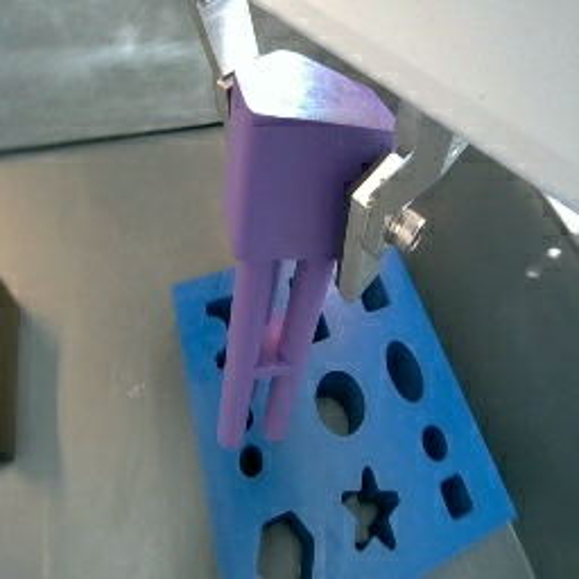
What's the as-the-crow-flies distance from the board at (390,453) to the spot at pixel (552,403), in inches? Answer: 5.6 inches
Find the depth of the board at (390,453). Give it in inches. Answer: 11.2 inches
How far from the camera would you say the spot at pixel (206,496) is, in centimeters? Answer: 25.5 centimeters
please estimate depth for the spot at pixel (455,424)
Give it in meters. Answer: 0.303 meters
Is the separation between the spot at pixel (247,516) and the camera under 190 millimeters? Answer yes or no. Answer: no
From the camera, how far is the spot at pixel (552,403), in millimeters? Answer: 292 millimeters
